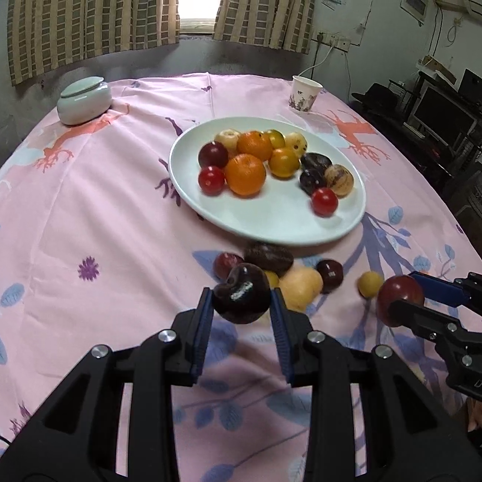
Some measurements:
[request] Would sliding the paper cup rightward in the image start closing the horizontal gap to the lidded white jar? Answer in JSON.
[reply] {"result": "no"}
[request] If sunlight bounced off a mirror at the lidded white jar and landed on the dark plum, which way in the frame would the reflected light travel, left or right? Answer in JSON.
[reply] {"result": "right"}
